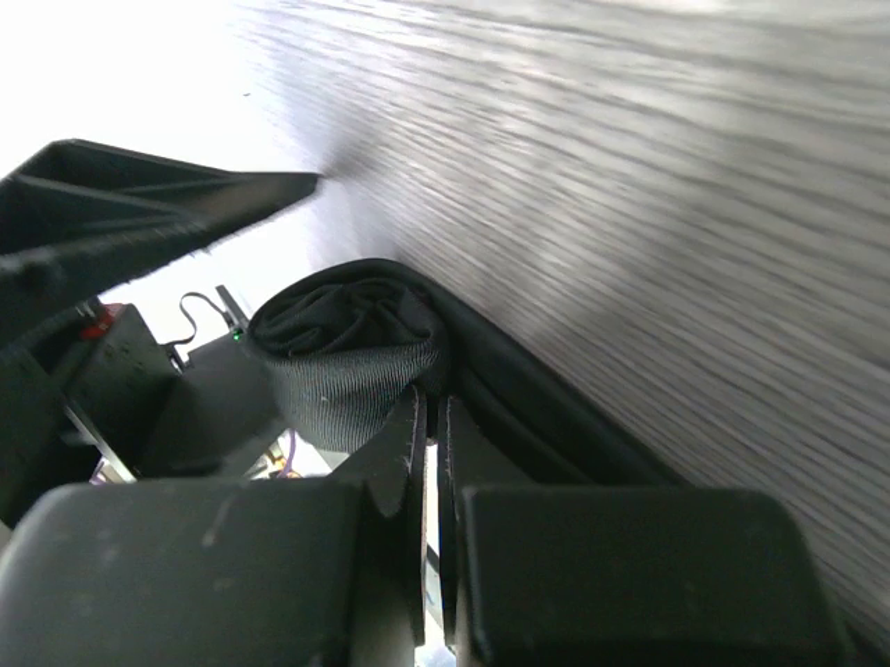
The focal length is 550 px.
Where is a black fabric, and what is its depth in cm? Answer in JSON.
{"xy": [341, 343], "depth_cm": 14.0}
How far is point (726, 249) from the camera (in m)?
0.067
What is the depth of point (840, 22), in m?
0.048
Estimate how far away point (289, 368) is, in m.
0.138
